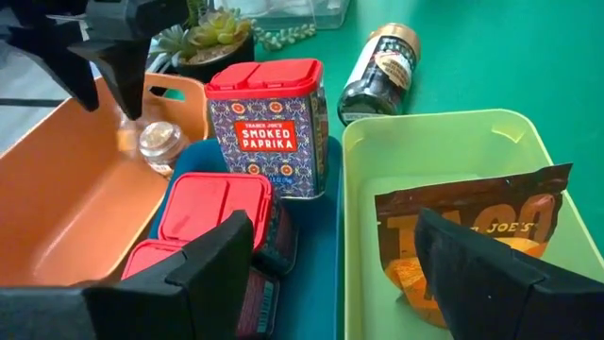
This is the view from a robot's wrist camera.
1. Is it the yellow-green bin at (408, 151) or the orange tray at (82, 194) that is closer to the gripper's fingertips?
yellow-green bin
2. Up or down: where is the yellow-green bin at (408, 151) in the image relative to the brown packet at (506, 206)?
up
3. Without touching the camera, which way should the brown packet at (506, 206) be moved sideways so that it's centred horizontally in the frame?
left
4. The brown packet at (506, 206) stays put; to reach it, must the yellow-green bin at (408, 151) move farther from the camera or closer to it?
closer
